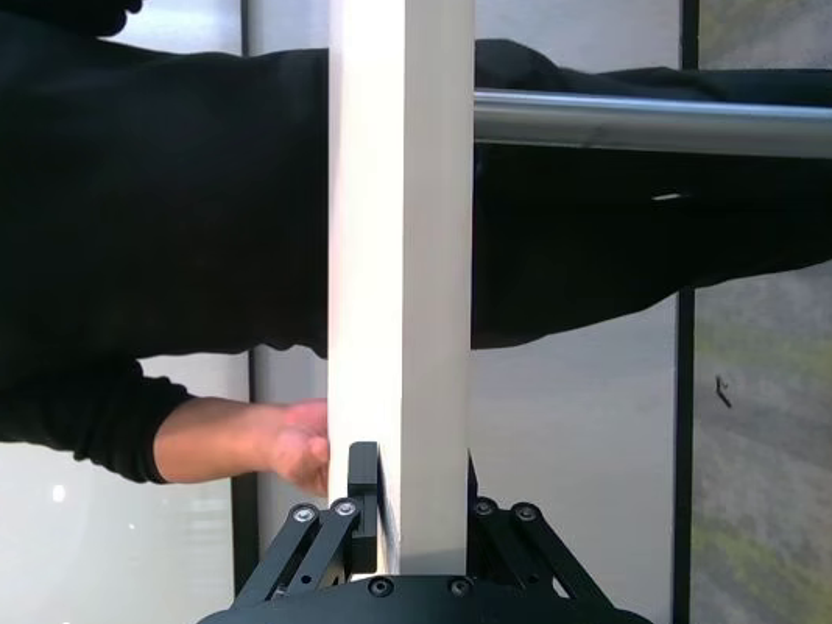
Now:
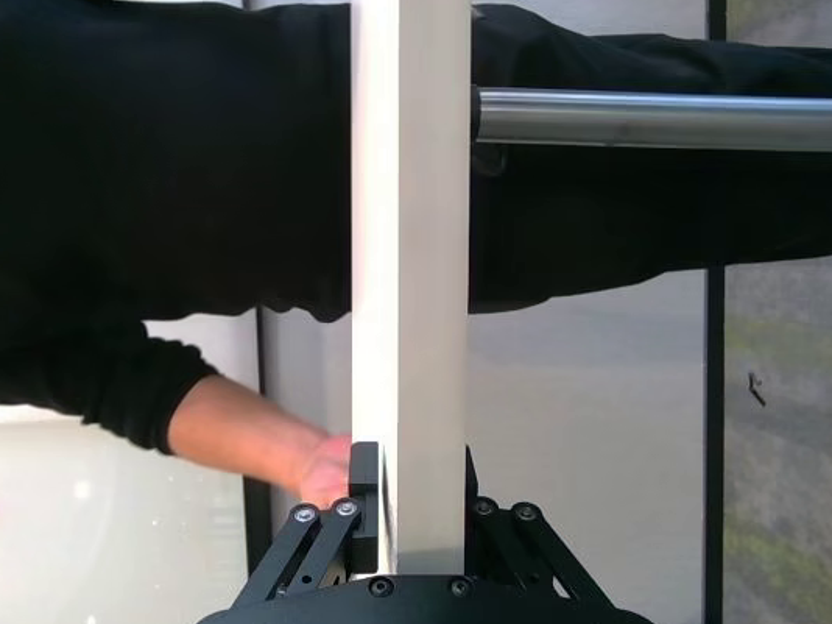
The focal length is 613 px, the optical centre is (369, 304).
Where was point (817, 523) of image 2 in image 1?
[777, 518]
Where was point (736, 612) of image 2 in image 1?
[701, 605]
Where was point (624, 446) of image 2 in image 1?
[598, 446]
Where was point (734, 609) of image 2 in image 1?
[700, 602]
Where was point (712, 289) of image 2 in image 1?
[683, 297]
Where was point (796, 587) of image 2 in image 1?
[758, 580]
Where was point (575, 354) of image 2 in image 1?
[553, 357]
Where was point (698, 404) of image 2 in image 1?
[669, 407]
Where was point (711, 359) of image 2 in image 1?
[681, 364]
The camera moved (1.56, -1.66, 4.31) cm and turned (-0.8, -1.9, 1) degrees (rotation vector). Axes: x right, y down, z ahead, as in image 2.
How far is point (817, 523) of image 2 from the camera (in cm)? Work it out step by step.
Same point in image 1: (777, 518)
Lens distortion: small
Corrected for the turn = (777, 518) rotated by (0.8, 1.9, -1) degrees = (809, 506)
Disparity in y = 506 − 523 = -17 px
Pixels from centre = 506 − 304 = 202 px
Depth = (focal length × move down − pixels from centre × move ahead) / disparity = (613 × (-1.66) − 202 × 4.31) / (-17) = (-1017.58 − 870.62) / (-17) = -1888.2 / (-17) = 111.1 cm
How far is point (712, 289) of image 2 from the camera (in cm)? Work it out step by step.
Same point in image 1: (683, 297)
Lens distortion: small
Corrected for the turn = (683, 297) rotated by (0.8, 1.9, -1) degrees = (709, 282)
Disparity in y = 282 − 289 = -7 px, too small to triangulate
Depth by eye ≈ 133.3 cm
